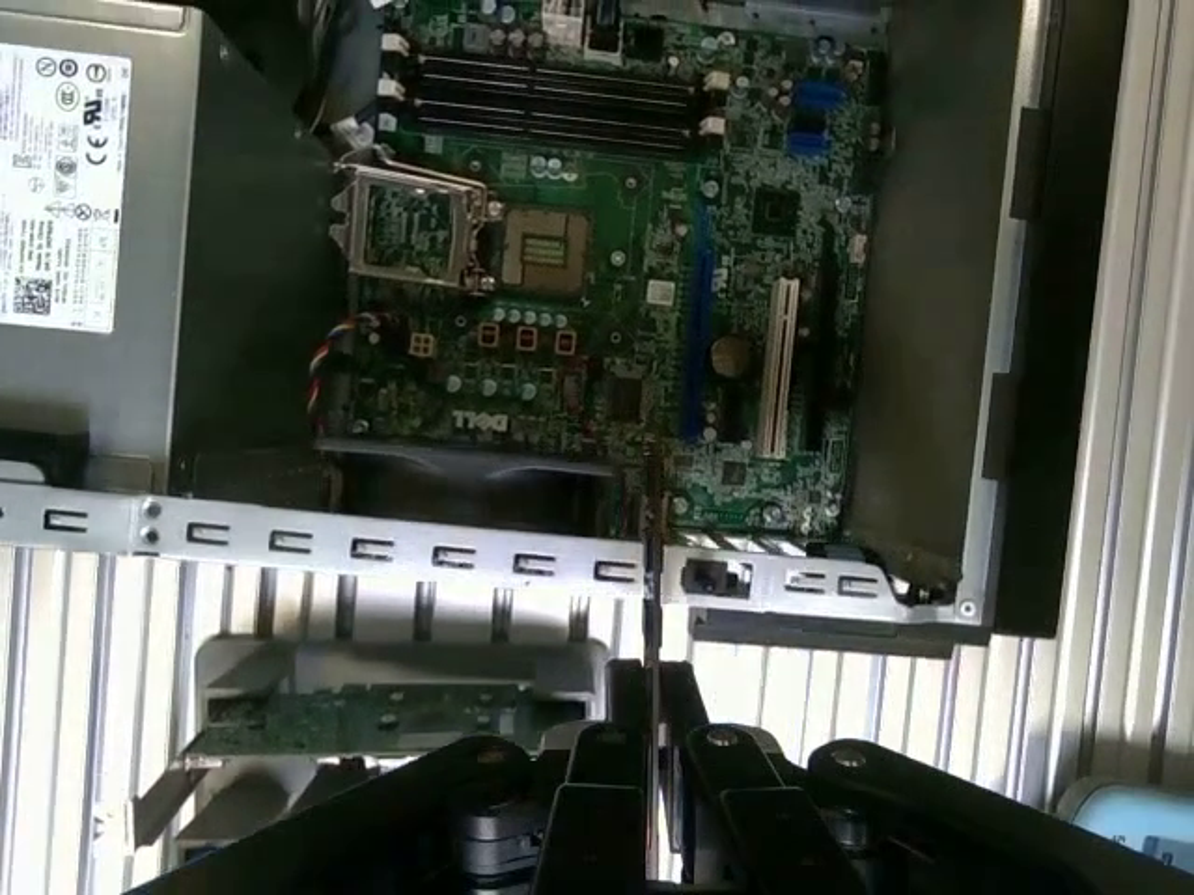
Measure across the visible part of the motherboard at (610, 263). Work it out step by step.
True size: about 24.7 cm
Endpoints: (345, 234), (863, 292)
Size in the image = sqrt((863 - 345)^2 + (292 - 234)^2) = 521 px
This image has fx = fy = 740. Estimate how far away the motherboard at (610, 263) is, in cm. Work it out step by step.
Depth = focal length * true size / size in the image = 740 * 24.7 / 521 = 35.1 cm
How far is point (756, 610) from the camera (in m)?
0.204
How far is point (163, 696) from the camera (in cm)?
36.3
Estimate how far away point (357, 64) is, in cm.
35.2
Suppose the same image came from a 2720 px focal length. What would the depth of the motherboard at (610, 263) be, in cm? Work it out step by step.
Depth = focal length * true size / size in the image = 2720 * 24.7 / 521 = 129.0 cm
